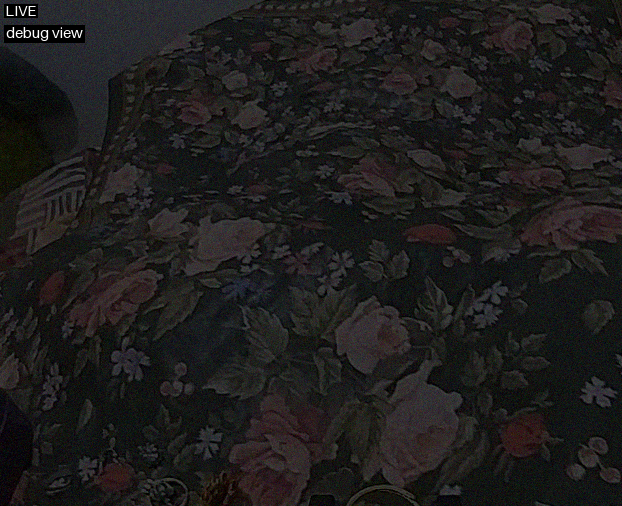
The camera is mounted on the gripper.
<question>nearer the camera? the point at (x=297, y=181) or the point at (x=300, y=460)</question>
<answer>The point at (x=300, y=460) sits closer.</answer>
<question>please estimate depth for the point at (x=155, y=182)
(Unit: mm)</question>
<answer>Its depth is about 638 mm.</answer>
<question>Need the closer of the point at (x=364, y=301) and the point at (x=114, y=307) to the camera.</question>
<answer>The point at (x=364, y=301) is closest.</answer>
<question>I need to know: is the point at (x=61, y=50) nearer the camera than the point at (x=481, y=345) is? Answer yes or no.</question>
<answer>No</answer>
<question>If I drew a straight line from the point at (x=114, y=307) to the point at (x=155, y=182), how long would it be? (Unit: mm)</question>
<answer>I get 341 mm.</answer>
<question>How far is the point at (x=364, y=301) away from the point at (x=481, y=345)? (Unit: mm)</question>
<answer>Just about 76 mm.</answer>
